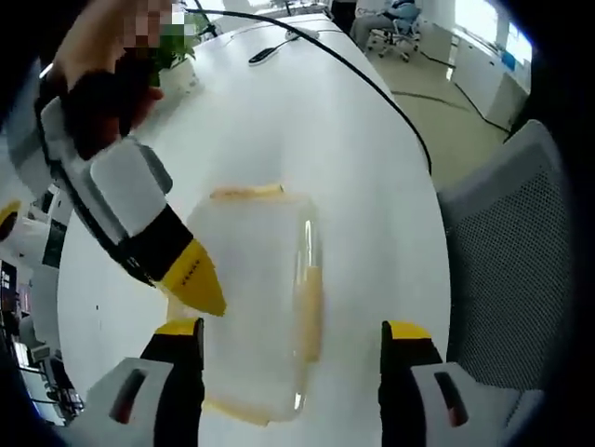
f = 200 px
[request] Which of the spot at (346, 296) and the white table at (344, 158) is at the greater distance from the camera?
[reply] white table at (344, 158)
[request] Check whether the spot at (384, 284) lies at a greater depth than the spot at (442, 176).
[reply] No
[request] How far does the spot at (266, 173) lie from the point of view of this shot? (in centimetres) Number only.
[reply] 24.3
[request] So is the spot at (377, 291) further from the camera than 24 cm, would you say?
[reply] No
[request] Between the spot at (384, 284) and the white table at (344, 158), what's the distance? (in centimetres) Number only.
[reply] 15.5
[request] How far is the spot at (341, 91) from me, looking through this camera? (in centimetres) Number only.
[reply] 28.2
[request] Tell me how far it is between the spot at (266, 173) and the spot at (442, 176). (in centimetres) Number only.
[reply] 135.9
[request] Find the distance between the spot at (346, 296) and the spot at (377, 291). (in centimetres) Number only.
[reply] 3.2
